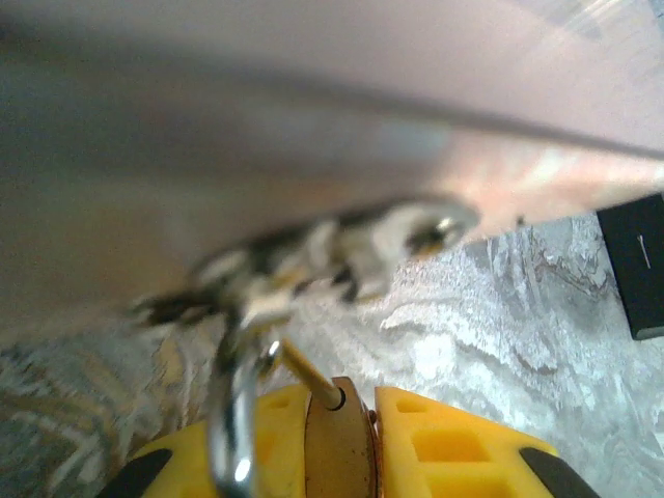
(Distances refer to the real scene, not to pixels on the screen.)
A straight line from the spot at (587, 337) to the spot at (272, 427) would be 22.6 centimeters long.
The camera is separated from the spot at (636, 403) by 25.3 centimeters.
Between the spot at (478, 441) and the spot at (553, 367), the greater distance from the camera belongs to the spot at (553, 367).
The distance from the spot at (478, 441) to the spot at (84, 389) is 7.3 centimeters.
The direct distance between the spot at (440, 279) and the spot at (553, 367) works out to 8.9 centimeters.
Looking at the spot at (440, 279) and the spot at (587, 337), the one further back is the spot at (587, 337).
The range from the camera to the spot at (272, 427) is 7.0 centimeters.
